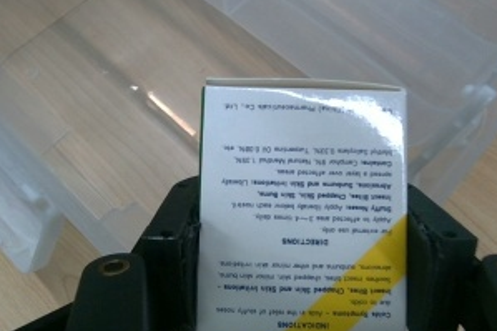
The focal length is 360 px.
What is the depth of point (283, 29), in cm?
30.4
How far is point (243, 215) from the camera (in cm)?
8.2
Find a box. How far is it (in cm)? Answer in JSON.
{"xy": [73, 62], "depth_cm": 29.5}
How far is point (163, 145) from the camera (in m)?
0.269
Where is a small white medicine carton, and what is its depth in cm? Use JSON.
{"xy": [301, 261], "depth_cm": 8.1}
